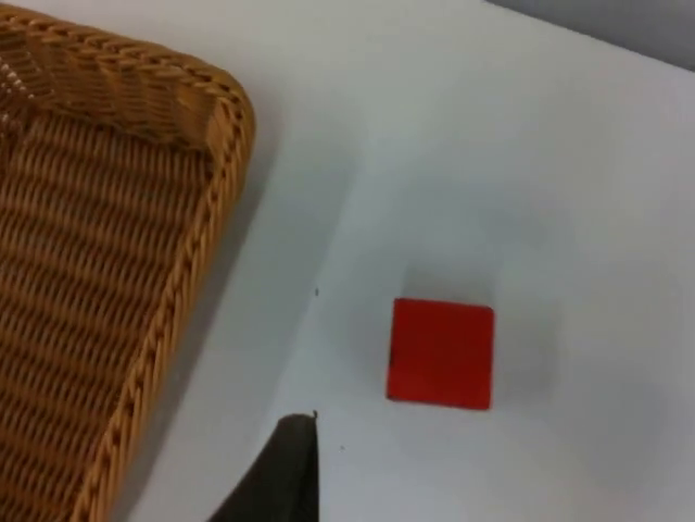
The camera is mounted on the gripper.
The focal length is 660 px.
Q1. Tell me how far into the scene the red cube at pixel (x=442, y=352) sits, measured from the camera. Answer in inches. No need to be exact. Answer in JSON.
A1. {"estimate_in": 12}

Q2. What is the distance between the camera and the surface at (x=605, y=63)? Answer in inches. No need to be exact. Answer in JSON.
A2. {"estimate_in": 15}

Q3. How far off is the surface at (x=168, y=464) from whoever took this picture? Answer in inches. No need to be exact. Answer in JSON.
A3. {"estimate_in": 14}

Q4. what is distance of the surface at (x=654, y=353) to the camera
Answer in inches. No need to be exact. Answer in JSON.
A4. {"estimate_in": 14}

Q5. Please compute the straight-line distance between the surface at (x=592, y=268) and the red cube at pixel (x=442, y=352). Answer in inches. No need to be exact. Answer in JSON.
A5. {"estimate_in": 4}

